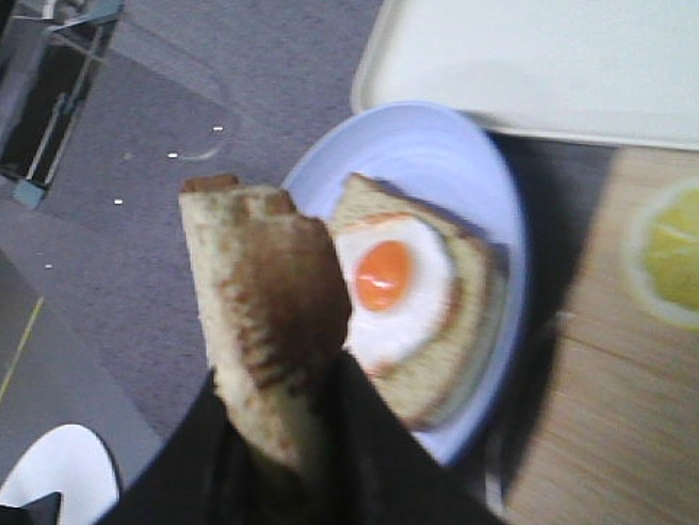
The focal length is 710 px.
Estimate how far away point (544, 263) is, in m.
0.329
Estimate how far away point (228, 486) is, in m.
0.079
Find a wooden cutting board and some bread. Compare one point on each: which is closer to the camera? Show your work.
Wooden cutting board: pixel (628, 487), depth ≈ 25.1 cm
Bread: pixel (272, 298), depth ≈ 9.3 cm
Comparison: 9.3 < 25.1
Closer to the camera: bread
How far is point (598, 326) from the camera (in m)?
0.282
